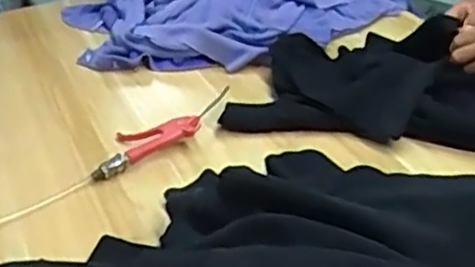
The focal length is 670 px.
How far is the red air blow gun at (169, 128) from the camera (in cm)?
99.0
